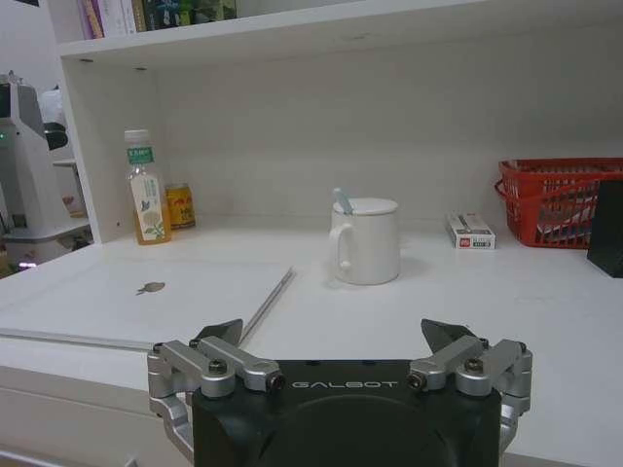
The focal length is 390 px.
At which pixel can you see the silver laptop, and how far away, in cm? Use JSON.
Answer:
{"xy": [146, 298], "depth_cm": 44.8}

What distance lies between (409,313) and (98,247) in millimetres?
579

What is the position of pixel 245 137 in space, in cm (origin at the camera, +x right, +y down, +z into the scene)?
(-14.4, -21.6, 83.0)

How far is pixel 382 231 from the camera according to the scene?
46.8cm

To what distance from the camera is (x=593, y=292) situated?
433 millimetres

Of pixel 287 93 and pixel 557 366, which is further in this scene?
pixel 287 93

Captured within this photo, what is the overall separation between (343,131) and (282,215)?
0.740 feet

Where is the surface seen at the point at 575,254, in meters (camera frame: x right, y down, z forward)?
(0.379, 0.025, 0.545)

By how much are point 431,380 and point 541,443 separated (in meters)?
0.181

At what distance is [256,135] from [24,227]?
2559mm

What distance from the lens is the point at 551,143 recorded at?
674mm

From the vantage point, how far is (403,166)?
2.475 ft

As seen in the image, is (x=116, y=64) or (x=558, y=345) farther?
(x=116, y=64)

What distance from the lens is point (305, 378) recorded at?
13.4cm

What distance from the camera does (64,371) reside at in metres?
0.336

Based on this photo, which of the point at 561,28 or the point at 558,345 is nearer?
the point at 558,345

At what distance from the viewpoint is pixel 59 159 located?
3481 mm

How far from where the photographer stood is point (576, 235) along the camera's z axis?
1.829ft
